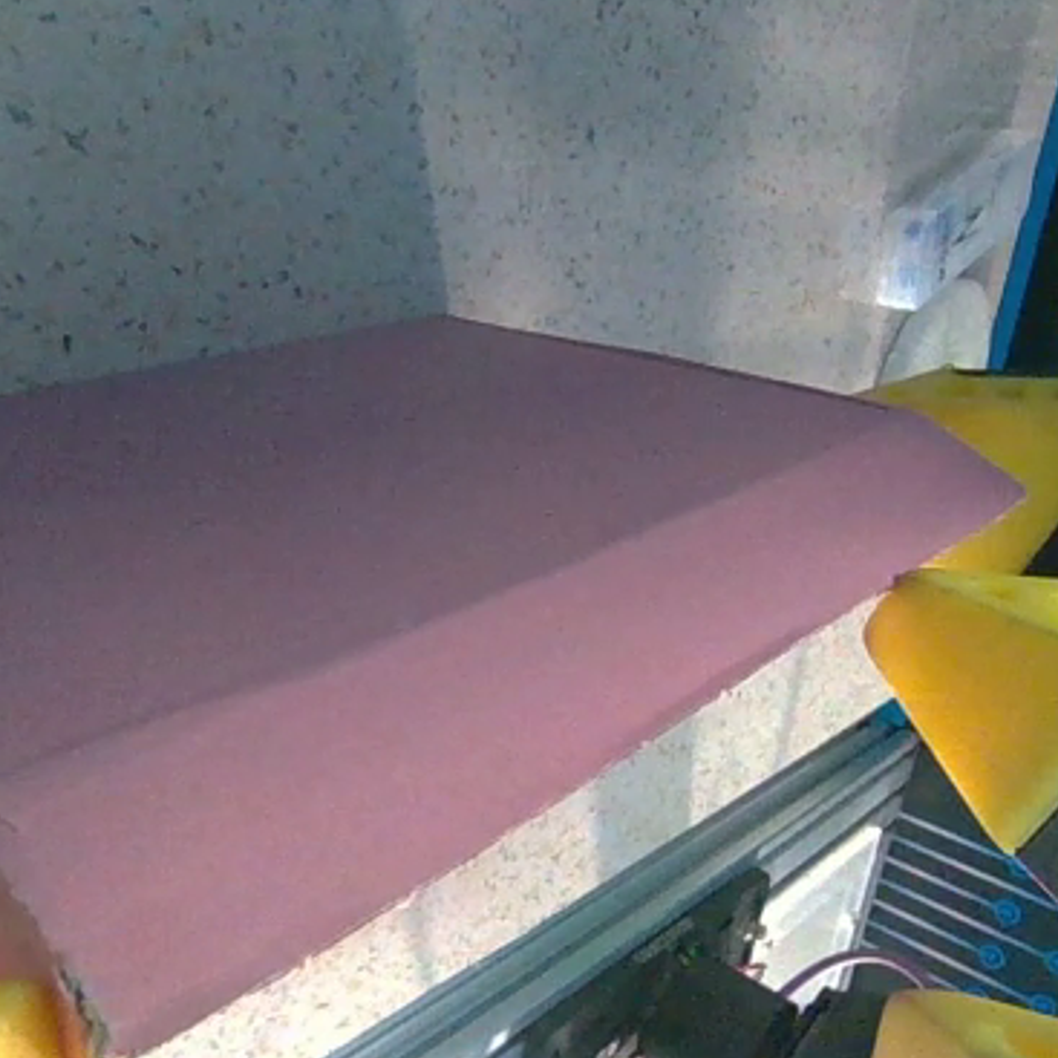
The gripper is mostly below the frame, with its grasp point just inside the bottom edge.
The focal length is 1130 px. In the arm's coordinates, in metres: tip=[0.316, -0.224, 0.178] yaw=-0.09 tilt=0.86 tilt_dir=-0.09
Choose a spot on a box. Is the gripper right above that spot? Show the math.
Box: at (307, 606)
Spot straight below the gripper: (334, 955)
Offset right in the picture ≈ 0.028 m (measured in the arm's xy plane; from this camera angle, the point appears left of the landing spot)
Offset up in the picture ≈ 0.015 m
Picture right, in the arm's axes = (cos(yaw), sin(yaw)) = (cos(-0.09), sin(-0.09)) = (0.996, -0.090)
Picture up, in the arm's axes = (-sin(yaw), cos(yaw)) = (0.090, 0.996)
Move = offset right × picture right + offset up × picture up = 0.028 × (0.996, -0.090) + 0.015 × (0.090, 0.996) = (0.029, 0.012) m
New position = tip + move = (0.316, -0.224) + (0.029, 0.012) = (0.345, -0.212) m
Length of the move = √(0.029² + 0.012²) = 0.031 m
Lined up (within 0.02 m)? 0.031 ≥ 0.02, so no
